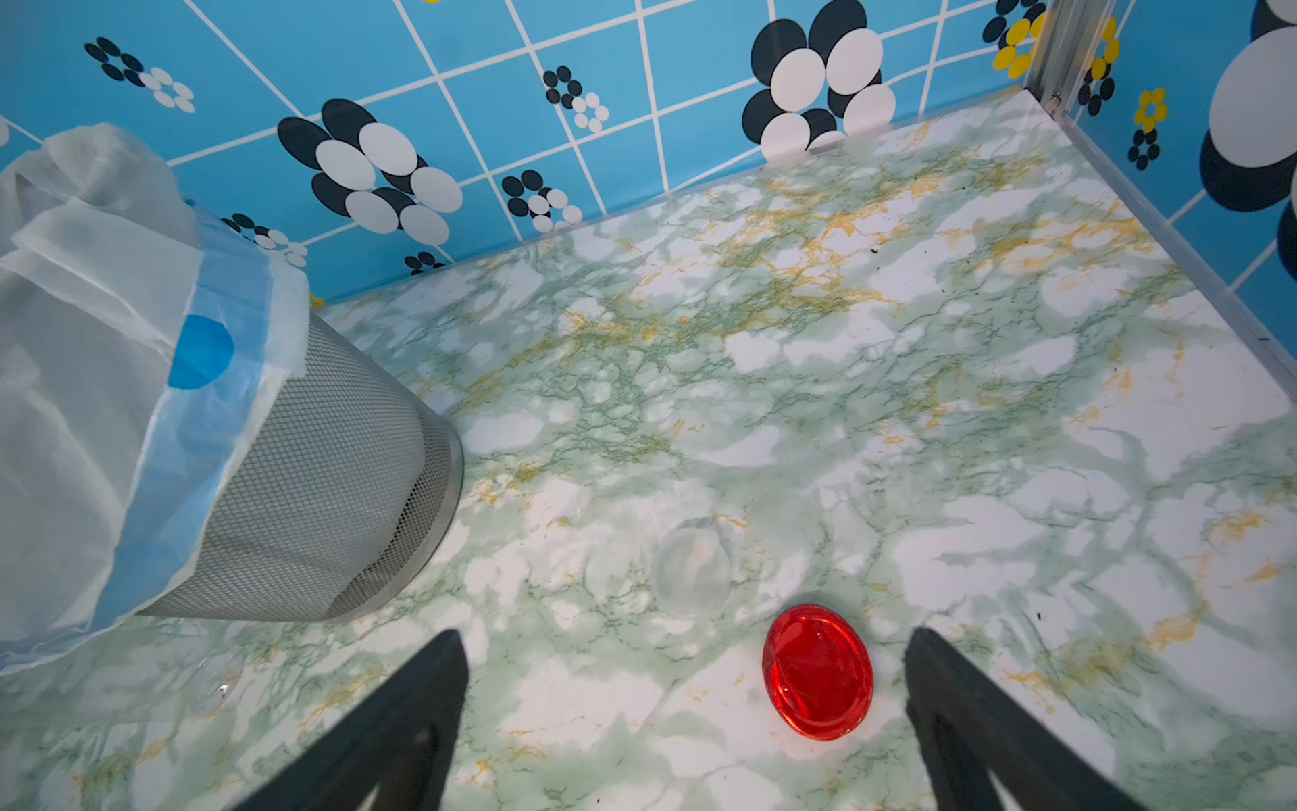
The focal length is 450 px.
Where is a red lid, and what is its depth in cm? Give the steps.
Location: (817, 666)
Opposite edges: (769, 696), (865, 648)
Span in pixels = √((865 - 769)² + (696 - 648)²) = 107 px
Real span ≈ 6.0 cm
Depth = focal length × real span / span in pixels = 450 × 6.0 / 107 = 25.2 cm
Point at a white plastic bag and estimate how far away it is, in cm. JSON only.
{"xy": [150, 313], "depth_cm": 18.8}
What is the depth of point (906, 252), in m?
0.406
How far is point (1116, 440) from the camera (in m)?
0.292
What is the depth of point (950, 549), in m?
0.286
